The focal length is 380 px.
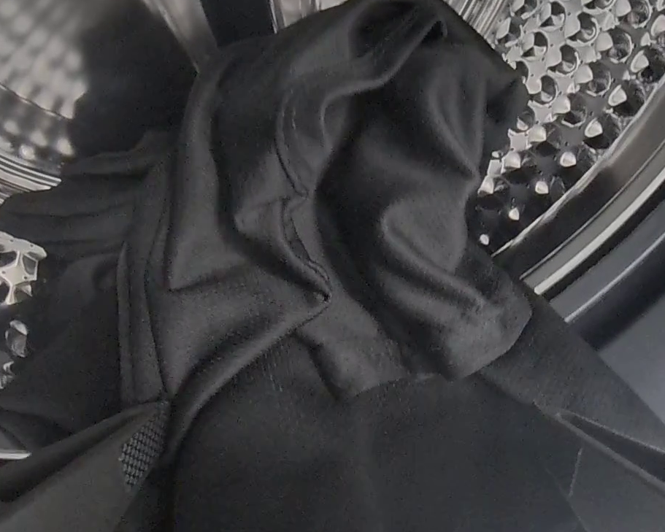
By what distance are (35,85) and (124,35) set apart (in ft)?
0.244

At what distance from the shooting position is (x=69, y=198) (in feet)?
0.552

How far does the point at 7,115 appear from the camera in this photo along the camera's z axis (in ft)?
0.635

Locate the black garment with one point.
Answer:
(328, 318)

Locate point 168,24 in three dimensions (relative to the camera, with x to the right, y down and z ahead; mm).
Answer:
(-93, -133, 177)

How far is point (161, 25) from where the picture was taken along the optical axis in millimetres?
177

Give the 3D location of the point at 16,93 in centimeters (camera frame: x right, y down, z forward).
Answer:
(-20.8, -10.7, 18.8)

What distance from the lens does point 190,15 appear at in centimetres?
17.6

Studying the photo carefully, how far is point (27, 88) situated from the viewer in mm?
188

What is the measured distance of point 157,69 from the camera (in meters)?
0.196

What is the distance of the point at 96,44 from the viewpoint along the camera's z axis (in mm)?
178

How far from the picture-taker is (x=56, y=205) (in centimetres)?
16.7
